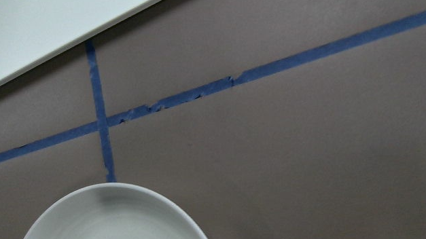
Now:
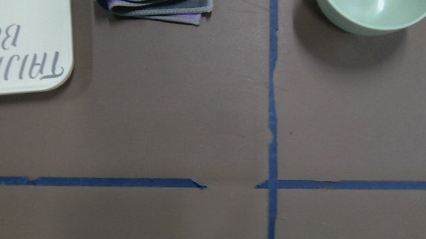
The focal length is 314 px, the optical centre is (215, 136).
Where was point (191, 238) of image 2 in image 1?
out of view
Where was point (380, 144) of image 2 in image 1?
out of view
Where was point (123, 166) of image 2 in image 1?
[351, 19]
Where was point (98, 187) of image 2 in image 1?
[326, 58]
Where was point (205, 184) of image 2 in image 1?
out of view
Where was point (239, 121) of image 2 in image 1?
out of view
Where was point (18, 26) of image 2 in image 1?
out of view
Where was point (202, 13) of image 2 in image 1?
out of view
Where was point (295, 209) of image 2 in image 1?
out of view
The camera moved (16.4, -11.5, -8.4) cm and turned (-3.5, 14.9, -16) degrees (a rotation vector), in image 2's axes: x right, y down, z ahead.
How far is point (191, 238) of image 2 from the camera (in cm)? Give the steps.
In image 1: out of view, so can't triangulate
Depth by eye: about 33.8 cm
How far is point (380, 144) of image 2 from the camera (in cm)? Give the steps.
In image 1: out of view, so can't triangulate
Depth by eye: about 35.4 cm
